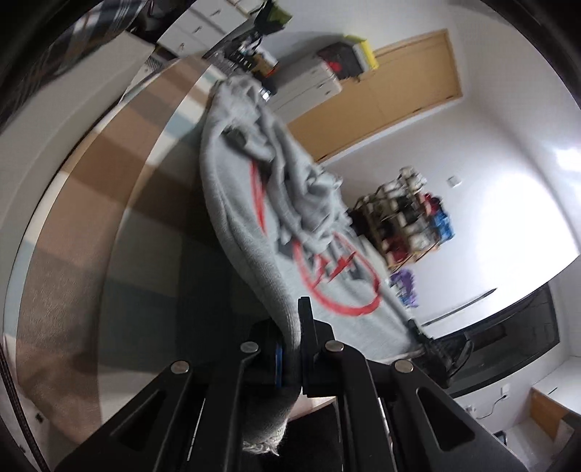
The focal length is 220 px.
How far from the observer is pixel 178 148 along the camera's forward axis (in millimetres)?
202

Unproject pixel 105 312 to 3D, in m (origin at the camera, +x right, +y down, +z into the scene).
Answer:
(-0.112, 0.036, 0.098)

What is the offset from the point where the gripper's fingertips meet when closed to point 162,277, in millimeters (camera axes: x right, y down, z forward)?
(-91, -17, 12)

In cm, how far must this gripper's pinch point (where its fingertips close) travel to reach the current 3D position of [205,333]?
7.0

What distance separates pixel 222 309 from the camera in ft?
0.57

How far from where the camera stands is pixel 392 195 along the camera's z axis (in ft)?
4.67

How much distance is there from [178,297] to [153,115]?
201 mm

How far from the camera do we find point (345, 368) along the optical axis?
6.6 cm

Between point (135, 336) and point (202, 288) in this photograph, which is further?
point (202, 288)

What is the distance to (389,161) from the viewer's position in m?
1.87

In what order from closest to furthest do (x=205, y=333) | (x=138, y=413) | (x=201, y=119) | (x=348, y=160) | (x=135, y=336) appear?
(x=138, y=413), (x=135, y=336), (x=205, y=333), (x=201, y=119), (x=348, y=160)

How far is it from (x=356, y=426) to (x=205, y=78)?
1.622 ft

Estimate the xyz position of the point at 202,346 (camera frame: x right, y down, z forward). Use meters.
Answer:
(-0.063, 0.067, 0.144)

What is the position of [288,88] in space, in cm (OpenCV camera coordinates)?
(-0.9, -99.3, 109.6)

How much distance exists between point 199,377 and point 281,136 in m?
0.35

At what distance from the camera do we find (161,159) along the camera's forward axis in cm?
17.8

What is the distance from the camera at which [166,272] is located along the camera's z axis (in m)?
0.15

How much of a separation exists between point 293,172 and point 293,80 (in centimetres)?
115.3

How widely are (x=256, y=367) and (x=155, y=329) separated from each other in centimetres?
9.0

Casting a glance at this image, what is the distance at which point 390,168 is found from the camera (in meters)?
1.84

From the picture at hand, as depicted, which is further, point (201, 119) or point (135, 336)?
point (201, 119)

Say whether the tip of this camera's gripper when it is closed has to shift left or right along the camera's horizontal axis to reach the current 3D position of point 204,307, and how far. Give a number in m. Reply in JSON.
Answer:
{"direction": "left", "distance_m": 0.065}

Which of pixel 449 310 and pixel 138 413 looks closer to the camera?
pixel 138 413

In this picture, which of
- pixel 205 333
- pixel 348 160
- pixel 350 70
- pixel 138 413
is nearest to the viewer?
pixel 138 413

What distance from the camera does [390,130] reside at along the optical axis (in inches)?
75.82

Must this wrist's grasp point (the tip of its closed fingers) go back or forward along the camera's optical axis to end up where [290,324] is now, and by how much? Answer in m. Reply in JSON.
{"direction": "back", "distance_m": 0.041}
